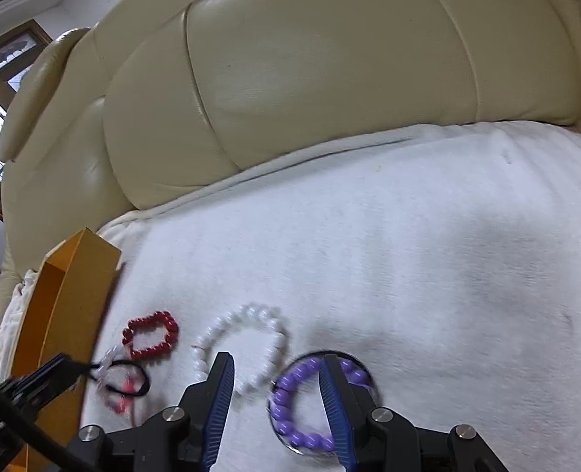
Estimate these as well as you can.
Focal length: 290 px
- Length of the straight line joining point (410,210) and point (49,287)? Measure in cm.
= 51.9
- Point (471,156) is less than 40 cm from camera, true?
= Yes.
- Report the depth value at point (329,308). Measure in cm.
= 16.9
